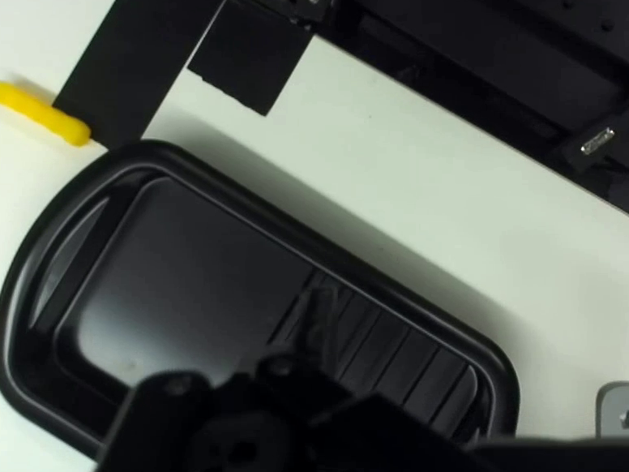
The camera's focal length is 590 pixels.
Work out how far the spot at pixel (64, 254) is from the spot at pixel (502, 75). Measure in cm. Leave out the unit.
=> 26.1
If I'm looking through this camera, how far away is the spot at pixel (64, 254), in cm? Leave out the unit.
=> 32.0
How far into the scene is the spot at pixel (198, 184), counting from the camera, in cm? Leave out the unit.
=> 30.5
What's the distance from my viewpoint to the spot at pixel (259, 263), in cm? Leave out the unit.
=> 32.6
